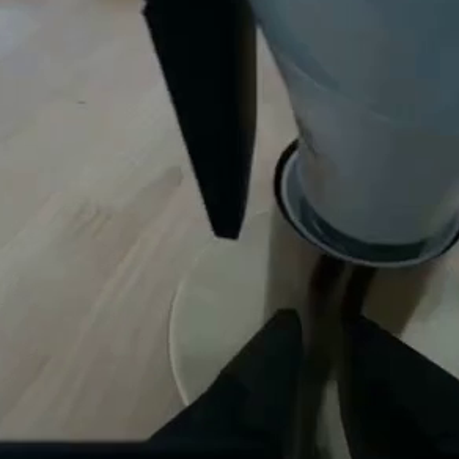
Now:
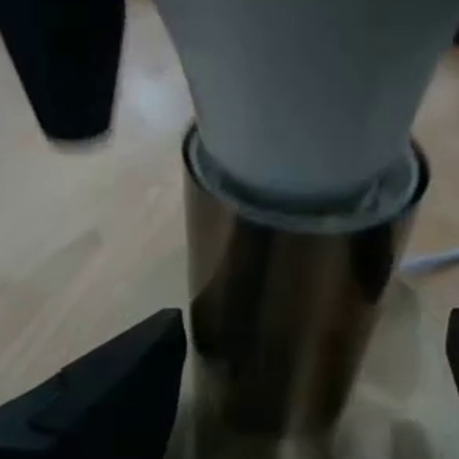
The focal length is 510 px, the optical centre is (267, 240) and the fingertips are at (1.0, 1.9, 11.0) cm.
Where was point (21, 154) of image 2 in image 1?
[103, 100]
